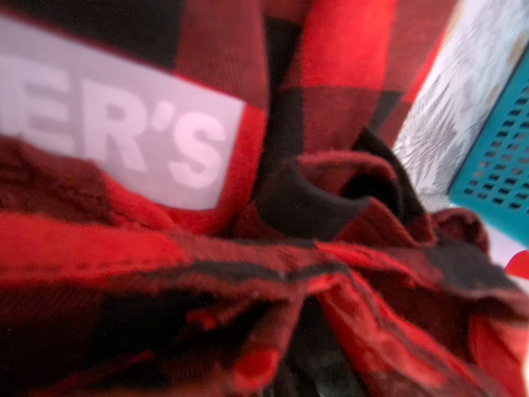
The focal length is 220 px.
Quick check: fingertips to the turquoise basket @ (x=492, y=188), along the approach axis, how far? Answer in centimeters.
That'd be 16.3 centimeters.
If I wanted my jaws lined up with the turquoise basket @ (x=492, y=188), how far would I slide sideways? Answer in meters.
Roughly 0.278 meters to the right.
